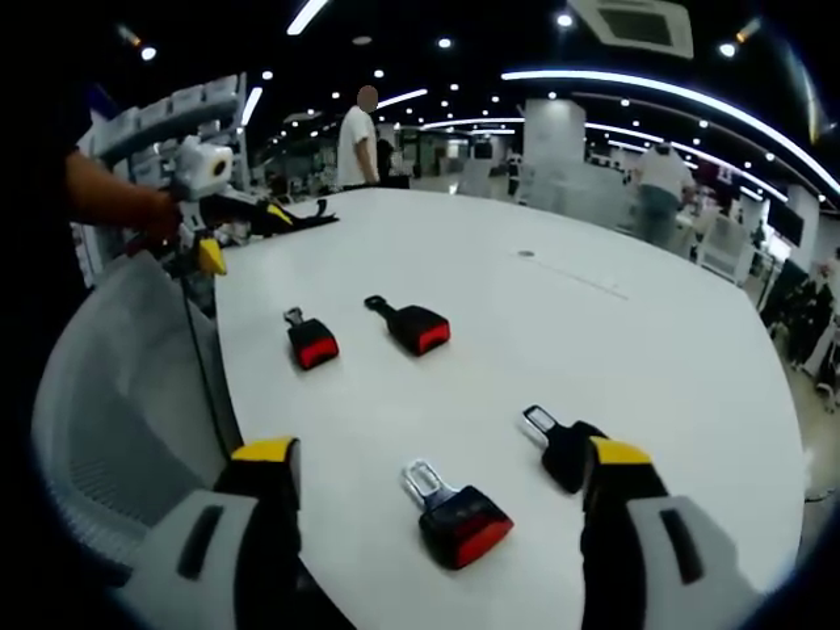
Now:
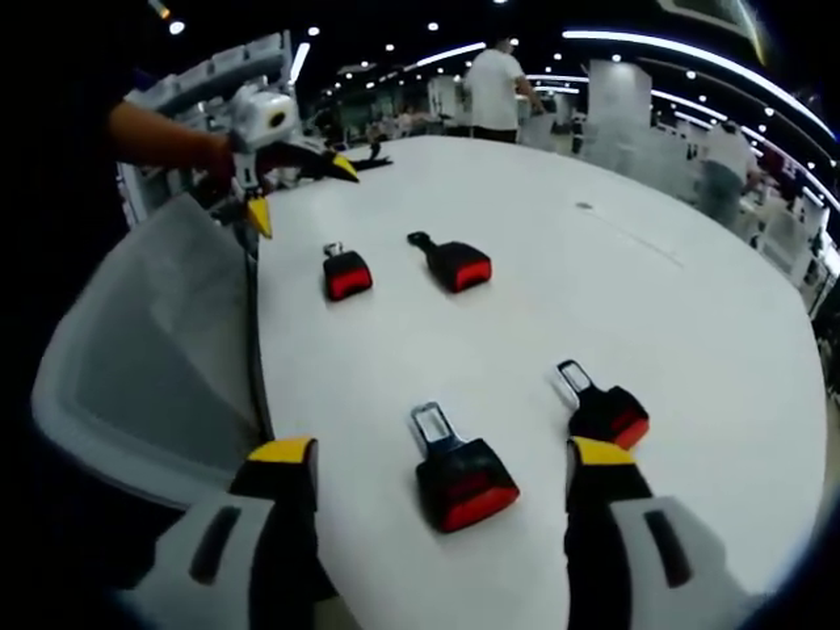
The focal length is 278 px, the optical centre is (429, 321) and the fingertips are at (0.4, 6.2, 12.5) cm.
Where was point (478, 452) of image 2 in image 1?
[470, 496]
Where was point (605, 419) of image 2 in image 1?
[572, 451]
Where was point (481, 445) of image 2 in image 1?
[471, 490]
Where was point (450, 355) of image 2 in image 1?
[425, 415]
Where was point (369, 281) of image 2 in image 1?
[336, 349]
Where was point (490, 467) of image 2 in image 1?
[484, 507]
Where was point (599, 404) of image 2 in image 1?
[565, 440]
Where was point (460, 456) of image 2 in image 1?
[455, 502]
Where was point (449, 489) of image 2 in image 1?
[454, 529]
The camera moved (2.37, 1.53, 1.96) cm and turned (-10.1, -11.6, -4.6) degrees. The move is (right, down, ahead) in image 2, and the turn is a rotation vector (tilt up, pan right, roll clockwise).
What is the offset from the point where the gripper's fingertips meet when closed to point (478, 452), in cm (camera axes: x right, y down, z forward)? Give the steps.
Match in image 1: (470, 496)
Lens distortion: significant, but it mostly cancels in the depth
Without the rotation = (470, 496) rotated by (10.1, 11.6, 4.6) degrees = (512, 444)
Shift in x = 512 - 478 = 34 px
Pixels from centre = 512 - 429 = 83 px
Depth = (focal length * move right - pixels from centre * move ahead) / shift = (278 * 2.37 - 83 * 1.96) / 34 = (658.86 - 162.68) / 34 = 496.18 / 34 = 14.6 cm
Right of the camera: about 2.8 cm
Down from the camera: about 7.6 cm
From the fingertips = (right, down, depth) - fingertips = (2.8, 7.6, 14.6) - (0.4, 6.2, 12.5) = (2.4, 1.4, 2.1) cm
Would closing now pinch that exact spot? no
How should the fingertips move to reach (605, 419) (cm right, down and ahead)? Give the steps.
Match in image 1: (572, 451)
Lens distortion: too large to triangulate
Depth: about 14.5 cm
Right of the camera: about 11.4 cm
Down from the camera: about 6.3 cm
From the fingertips = (right, down, depth) - fingertips = (11.4, 6.3, 14.5) - (0.4, 6.2, 12.5) = (11.0, 0.1, 2.0) cm
Would closing now pinch that exact spot? no
